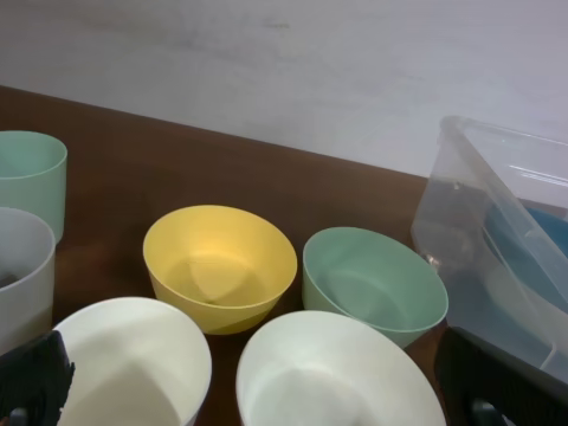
which one closer to camera, point [40, 201] or the yellow bowl at [220, 266]? Answer: point [40, 201]
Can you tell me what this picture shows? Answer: It shows several pastel and white bowls and cups on a dark brown surface, next to a clear plastic bin.
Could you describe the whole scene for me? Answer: A group of open bowls and cups in white, yellow and soft green sits on a dark brown surface in front of a pale wall. A clear plastic container with something blue inside stands on the right. Black gripper parts poke in at the lower left and lower right corners.
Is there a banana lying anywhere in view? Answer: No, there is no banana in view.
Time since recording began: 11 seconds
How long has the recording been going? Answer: 11 seconds
